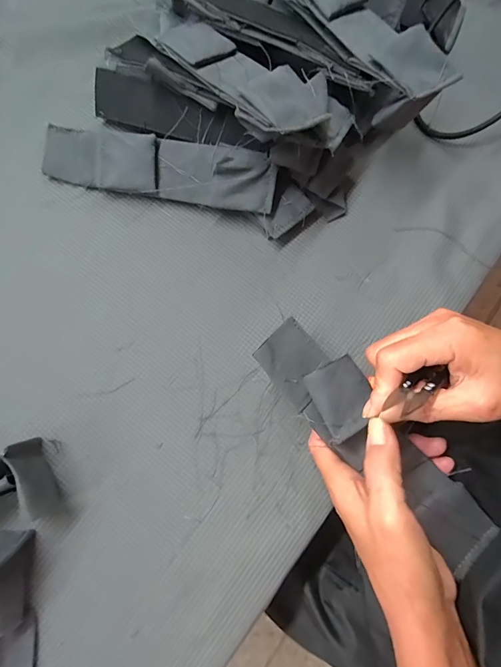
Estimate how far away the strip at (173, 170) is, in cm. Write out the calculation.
Edges: (44, 150), (275, 186)
Physical size ≈ 19.3 cm
Size in pixels = √((275 - 44)² + (186 - 150)²) = 234 px
Focal length ≈ 380 px
Distance = focal length · physical size / size in pixels = 380 · 19.3 / 234 = 31.3 cm
